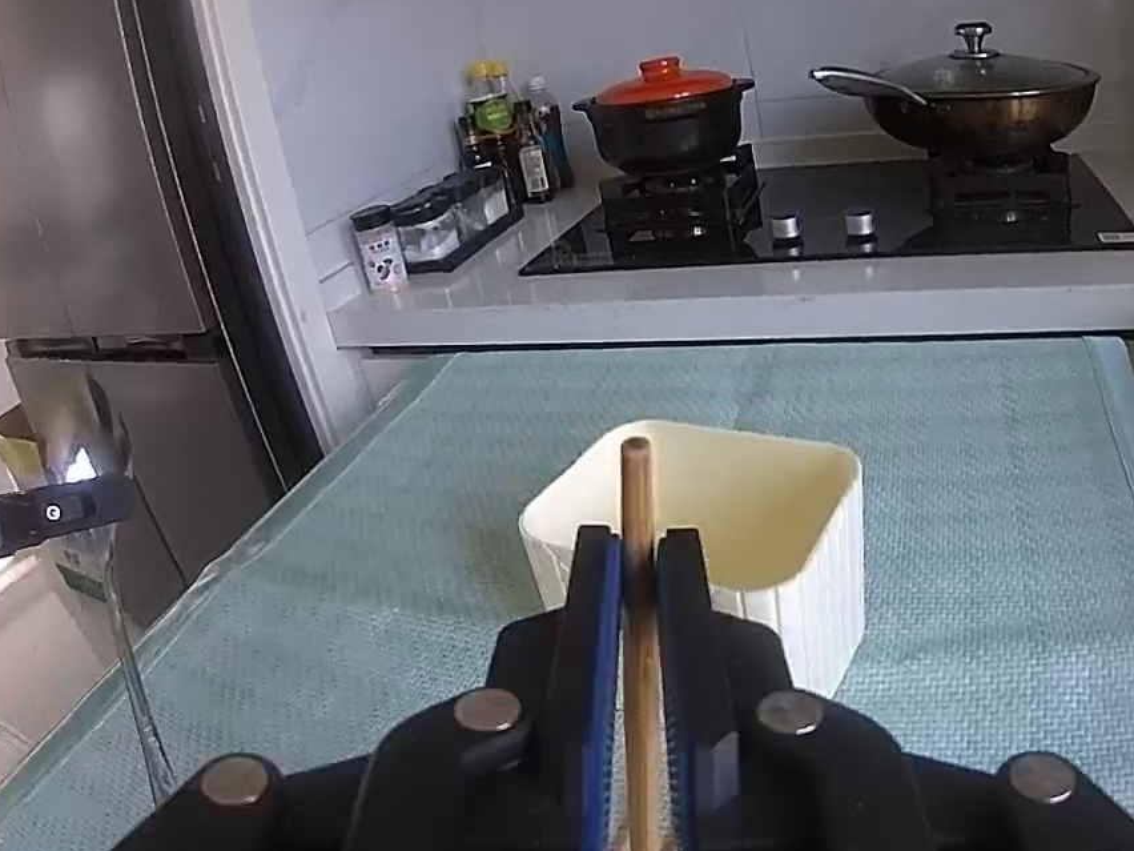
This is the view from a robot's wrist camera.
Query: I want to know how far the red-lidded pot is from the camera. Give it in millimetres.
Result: 1048
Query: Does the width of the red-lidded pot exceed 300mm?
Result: No.
